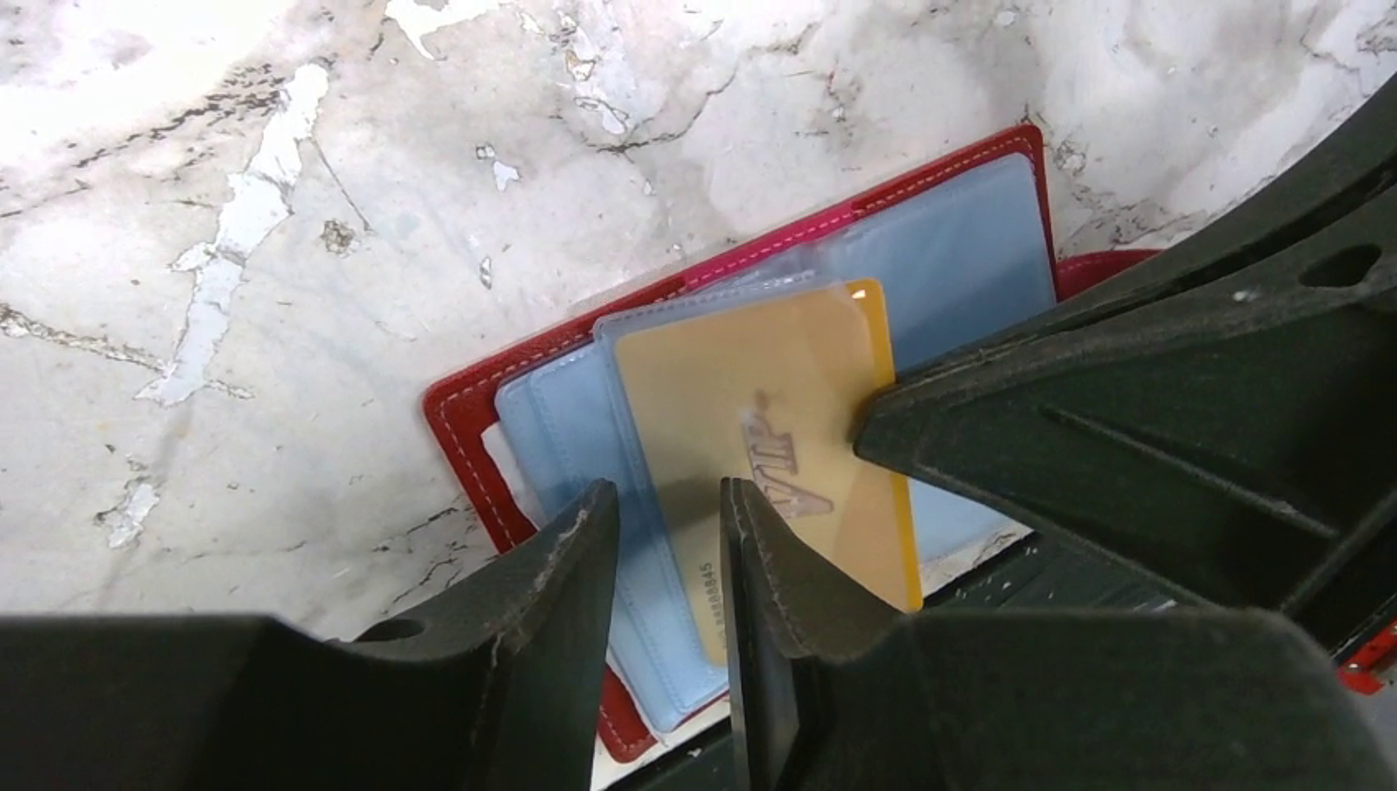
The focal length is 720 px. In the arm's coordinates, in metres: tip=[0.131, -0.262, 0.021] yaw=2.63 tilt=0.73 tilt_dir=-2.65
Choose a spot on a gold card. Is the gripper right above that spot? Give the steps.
Gold card: pixel (748, 379)
Going straight down, the gripper lands at: (663, 488)
Gap right in the picture ≈ 0.016 m
Gap up in the picture ≈ 0.023 m
Picture right, in the arm's axes = (cos(yaw), sin(yaw)) = (cos(2.63), sin(2.63)) = (-0.872, 0.490)
Picture up, in the arm's axes = (-sin(yaw), cos(yaw)) = (-0.490, -0.872)
Move = gap right · picture right + gap up · picture up = 0.016 · (-0.872, 0.490) + 0.023 · (-0.490, -0.872) = (-0.025, -0.012) m
Goal = tip + move = (0.131, -0.262) + (-0.025, -0.012) = (0.106, -0.274) m
Length of the move = √((-0.025)² + (-0.012)²) = 0.028 m
Lined up (within 0.02 m)? 0.028 ≥ 0.02, so no
